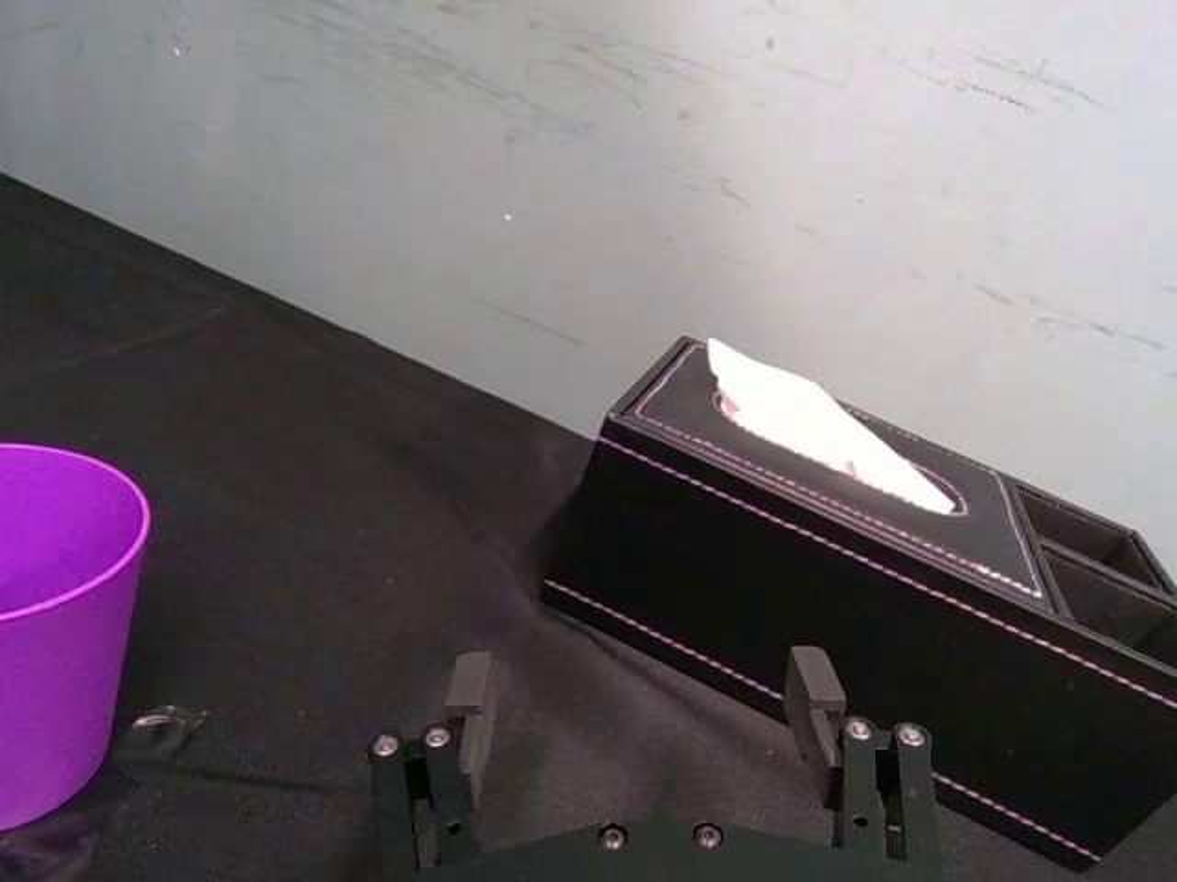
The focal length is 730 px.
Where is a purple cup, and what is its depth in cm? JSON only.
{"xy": [56, 627], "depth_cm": 15.0}
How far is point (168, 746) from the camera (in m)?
0.211
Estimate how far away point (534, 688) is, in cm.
27.1
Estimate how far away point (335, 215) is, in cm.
74.4
